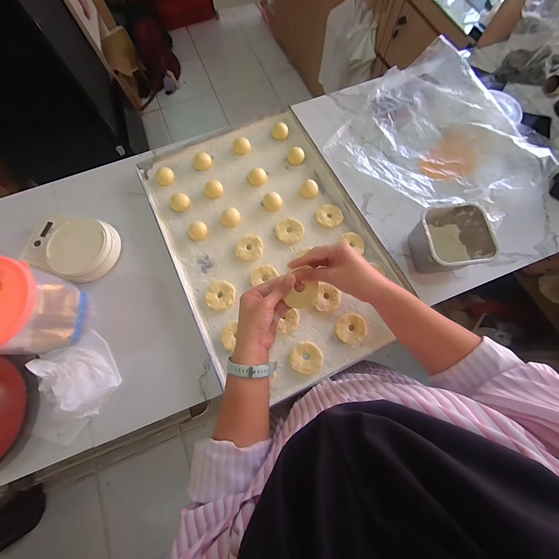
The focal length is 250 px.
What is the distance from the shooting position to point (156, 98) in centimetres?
170.0

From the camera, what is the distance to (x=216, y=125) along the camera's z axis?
66.01 inches

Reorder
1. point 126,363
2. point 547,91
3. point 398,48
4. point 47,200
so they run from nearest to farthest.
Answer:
1. point 126,363
2. point 47,200
3. point 547,91
4. point 398,48

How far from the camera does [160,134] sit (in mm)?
1643

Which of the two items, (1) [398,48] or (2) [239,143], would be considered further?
(1) [398,48]

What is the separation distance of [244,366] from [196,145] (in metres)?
0.558

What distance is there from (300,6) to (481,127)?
1499 millimetres

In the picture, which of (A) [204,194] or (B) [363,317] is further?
(A) [204,194]

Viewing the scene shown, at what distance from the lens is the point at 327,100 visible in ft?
2.196

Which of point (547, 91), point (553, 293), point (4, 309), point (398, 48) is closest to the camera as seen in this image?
point (4, 309)

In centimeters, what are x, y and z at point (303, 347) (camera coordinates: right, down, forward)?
(4.6, 13.0, 47.4)

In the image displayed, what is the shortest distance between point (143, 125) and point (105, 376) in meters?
1.778

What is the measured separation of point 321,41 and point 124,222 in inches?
62.91

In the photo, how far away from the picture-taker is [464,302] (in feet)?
3.711

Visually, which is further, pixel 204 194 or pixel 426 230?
pixel 204 194

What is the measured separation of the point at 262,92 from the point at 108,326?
2024mm

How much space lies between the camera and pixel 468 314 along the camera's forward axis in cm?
128.0

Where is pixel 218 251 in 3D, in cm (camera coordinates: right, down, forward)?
(-13.3, -6.0, 54.4)

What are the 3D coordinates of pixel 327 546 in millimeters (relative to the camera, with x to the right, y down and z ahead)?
(30, 164, 154)

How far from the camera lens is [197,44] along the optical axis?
1.908m

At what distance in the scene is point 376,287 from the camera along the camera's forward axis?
329 millimetres

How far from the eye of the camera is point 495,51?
2.326 feet

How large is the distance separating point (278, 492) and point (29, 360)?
50.9 centimetres
